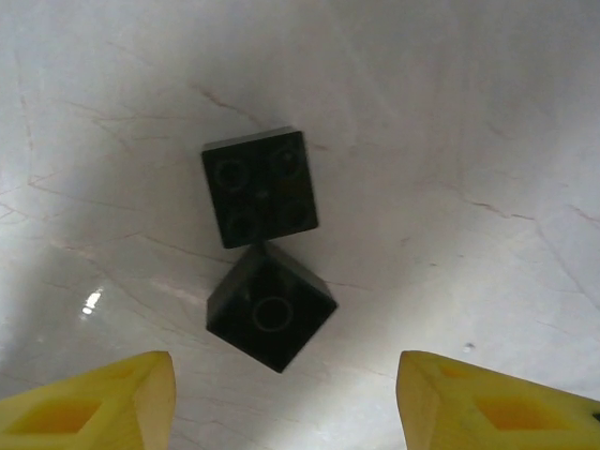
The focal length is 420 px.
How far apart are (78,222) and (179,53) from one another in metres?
0.066

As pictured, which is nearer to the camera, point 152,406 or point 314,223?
point 152,406

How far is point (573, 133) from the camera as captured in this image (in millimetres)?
164

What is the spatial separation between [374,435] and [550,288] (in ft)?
0.328

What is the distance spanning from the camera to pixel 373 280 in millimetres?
167

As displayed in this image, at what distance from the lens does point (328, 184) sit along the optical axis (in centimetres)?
15.2

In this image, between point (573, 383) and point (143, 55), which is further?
point (573, 383)

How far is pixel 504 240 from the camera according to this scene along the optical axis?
0.173 metres

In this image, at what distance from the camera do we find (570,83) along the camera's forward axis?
0.158m

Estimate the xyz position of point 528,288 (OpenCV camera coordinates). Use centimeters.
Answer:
(9.7, 2.7, 18.2)

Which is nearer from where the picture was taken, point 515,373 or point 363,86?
point 363,86

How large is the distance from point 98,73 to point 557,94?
16.2 cm

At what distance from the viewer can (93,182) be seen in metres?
0.136

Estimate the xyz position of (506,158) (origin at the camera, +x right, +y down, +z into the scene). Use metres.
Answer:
(0.078, -0.026, 0.162)

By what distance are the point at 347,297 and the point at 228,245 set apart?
58 millimetres

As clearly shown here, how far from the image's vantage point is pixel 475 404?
0.226 feet

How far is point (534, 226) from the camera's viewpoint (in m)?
0.173

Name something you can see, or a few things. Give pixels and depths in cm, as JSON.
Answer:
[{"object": "one-stud cube", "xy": [269, 304], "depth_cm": 13.7}]
